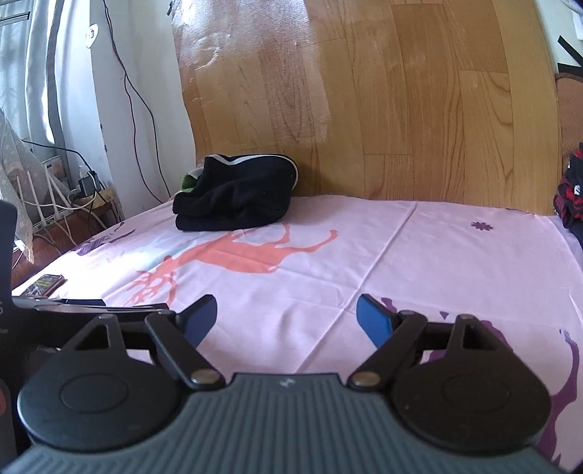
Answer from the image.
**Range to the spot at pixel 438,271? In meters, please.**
0.246 m

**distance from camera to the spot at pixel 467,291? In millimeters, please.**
208 mm

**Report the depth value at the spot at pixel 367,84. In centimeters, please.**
36.1 cm

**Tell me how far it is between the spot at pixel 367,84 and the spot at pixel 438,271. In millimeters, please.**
301 mm

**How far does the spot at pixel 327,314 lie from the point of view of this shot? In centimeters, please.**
22.7 cm

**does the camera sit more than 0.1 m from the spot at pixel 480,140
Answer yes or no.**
yes

